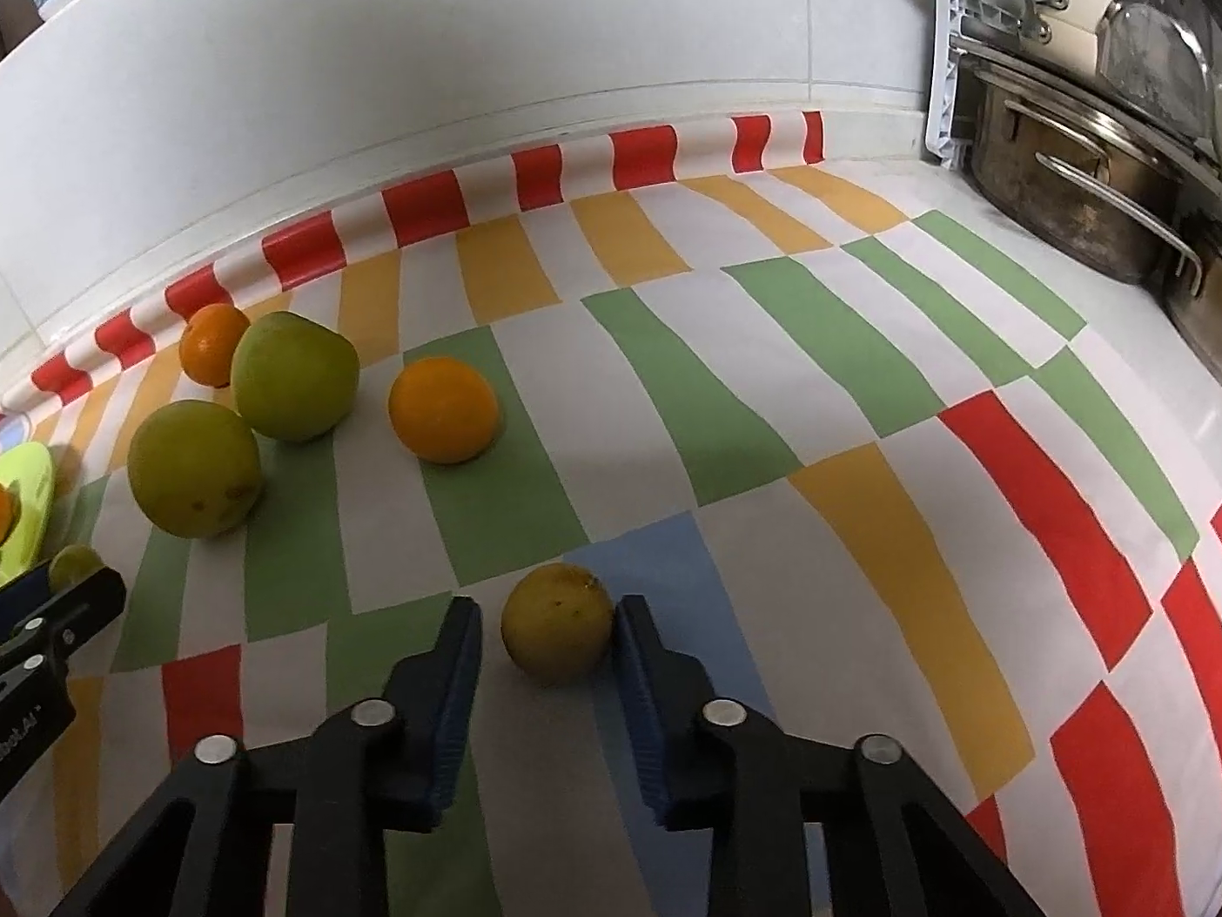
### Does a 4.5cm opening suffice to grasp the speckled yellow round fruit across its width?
yes

